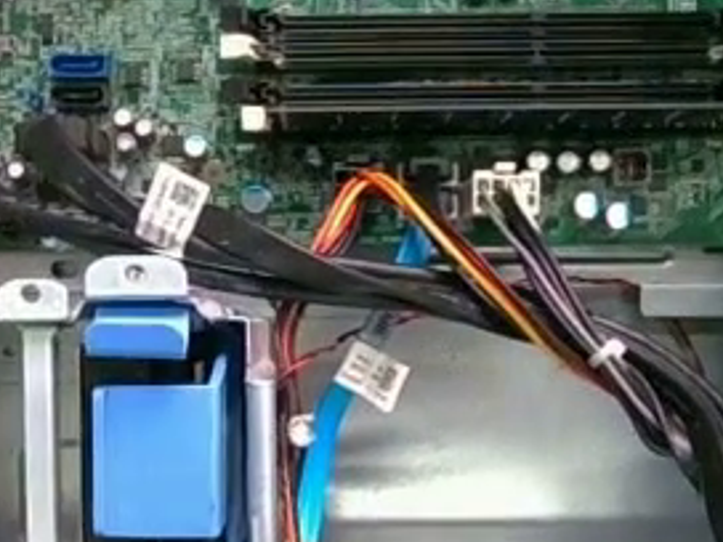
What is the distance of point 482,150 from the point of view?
0.315 m

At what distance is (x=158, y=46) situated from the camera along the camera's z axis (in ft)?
1.040

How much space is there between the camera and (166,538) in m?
0.177

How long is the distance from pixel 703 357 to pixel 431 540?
102mm

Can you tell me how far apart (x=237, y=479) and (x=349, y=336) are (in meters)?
0.092

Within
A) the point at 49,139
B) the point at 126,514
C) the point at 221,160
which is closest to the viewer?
the point at 126,514

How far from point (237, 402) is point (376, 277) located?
0.084 metres

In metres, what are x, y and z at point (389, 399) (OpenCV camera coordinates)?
(0.007, 0.033, 0.269)

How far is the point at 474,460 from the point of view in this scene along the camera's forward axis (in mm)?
333

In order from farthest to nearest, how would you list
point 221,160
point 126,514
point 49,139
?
point 221,160
point 49,139
point 126,514

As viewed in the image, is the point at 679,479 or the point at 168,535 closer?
the point at 168,535

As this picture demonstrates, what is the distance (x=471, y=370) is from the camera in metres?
0.334

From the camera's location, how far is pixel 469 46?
0.315 metres

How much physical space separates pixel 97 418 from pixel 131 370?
0.034 feet

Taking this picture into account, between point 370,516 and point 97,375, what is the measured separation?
17.2cm

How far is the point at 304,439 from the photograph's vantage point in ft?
0.839

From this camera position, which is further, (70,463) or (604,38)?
(604,38)

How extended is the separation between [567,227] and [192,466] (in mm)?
177

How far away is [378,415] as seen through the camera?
33.2 cm

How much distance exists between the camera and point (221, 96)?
301 millimetres

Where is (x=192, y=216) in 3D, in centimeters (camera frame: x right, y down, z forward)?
(-3.9, -1.2, 24.5)

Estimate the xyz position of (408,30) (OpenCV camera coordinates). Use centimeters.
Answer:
(1.3, -6.9, 31.4)

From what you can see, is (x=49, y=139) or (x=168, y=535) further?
(x=49, y=139)
